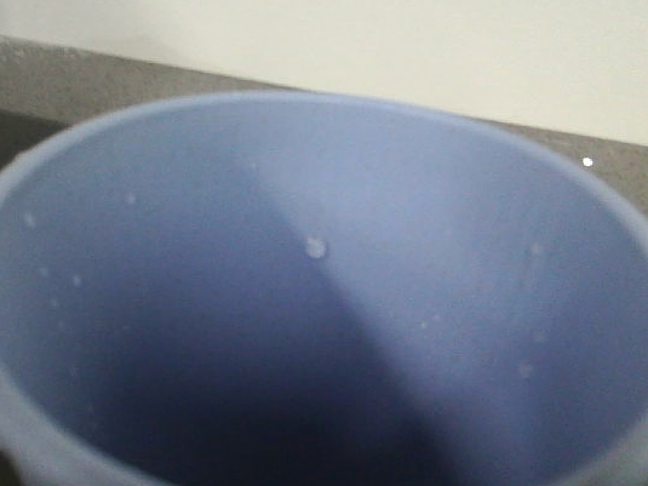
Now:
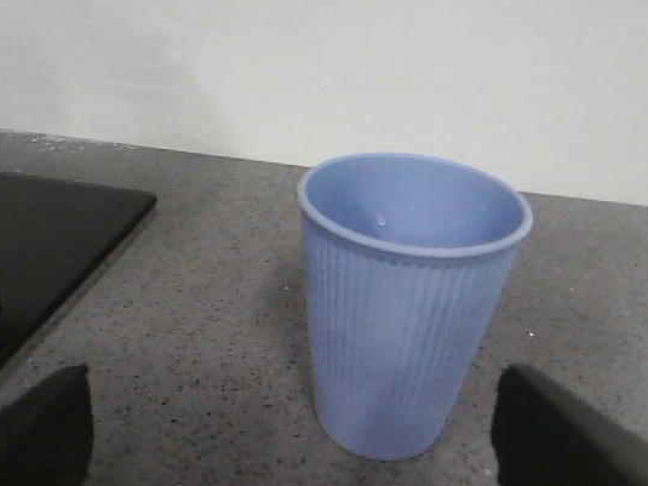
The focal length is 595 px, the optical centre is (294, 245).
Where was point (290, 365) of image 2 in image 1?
hidden
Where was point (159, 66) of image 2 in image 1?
out of view
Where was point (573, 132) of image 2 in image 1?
out of view
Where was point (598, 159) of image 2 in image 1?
out of view
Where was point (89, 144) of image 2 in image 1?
[31, 49]
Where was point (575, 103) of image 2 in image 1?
out of view
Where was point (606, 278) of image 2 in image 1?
out of view
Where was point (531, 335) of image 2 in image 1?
hidden
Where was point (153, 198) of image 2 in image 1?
hidden
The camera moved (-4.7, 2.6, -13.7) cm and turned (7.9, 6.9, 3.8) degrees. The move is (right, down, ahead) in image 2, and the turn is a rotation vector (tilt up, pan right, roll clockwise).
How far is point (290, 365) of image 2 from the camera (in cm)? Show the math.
Match in image 1: hidden, so can't triangulate
Depth ≈ 29.0 cm
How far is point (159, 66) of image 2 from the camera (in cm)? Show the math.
Match in image 1: out of view, so can't triangulate
Depth ≈ 48.4 cm
